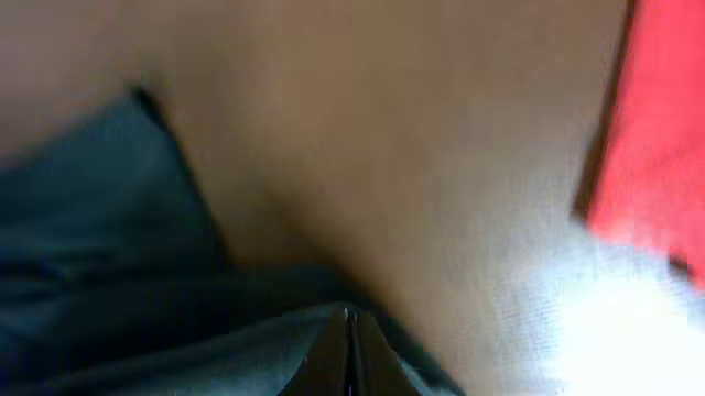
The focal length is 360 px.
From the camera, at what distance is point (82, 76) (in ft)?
0.67

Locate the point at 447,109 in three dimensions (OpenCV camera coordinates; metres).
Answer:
(0.049, -0.044, 0.179)

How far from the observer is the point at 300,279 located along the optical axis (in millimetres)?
205

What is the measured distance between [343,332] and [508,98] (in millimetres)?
147

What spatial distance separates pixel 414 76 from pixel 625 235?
13.2 cm

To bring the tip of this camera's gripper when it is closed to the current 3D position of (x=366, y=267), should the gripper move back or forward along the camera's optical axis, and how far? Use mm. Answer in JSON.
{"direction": "forward", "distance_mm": 105}

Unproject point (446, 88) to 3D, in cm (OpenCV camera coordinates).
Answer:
(4.8, -5.4, 17.8)

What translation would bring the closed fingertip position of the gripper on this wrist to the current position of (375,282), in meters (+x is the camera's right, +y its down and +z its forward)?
(0.015, 0.013, 0.106)

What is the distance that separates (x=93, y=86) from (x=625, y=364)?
33.3 centimetres

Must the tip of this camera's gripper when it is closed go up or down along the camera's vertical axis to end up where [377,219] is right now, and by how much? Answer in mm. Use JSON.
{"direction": "up", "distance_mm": 22}

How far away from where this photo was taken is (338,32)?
0.591 ft

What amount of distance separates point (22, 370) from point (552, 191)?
1.142 ft

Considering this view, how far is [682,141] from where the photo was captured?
15.9cm

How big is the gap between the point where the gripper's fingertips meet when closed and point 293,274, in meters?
0.12

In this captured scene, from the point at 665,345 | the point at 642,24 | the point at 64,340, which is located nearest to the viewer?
the point at 642,24

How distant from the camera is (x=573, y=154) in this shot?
0.17 meters

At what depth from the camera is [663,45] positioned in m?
0.16

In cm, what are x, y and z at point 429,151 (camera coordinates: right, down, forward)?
(4.1, -2.3, 18.4)

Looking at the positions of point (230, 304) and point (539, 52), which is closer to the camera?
point (539, 52)

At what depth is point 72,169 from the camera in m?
0.21

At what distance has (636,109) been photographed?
163 mm

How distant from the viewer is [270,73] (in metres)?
0.19

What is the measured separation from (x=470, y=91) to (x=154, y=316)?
22.3cm

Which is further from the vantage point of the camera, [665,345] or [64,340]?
[64,340]

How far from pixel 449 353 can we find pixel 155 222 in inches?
7.34

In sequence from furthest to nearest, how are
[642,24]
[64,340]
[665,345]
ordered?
[64,340], [665,345], [642,24]

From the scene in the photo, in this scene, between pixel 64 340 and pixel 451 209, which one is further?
pixel 64 340
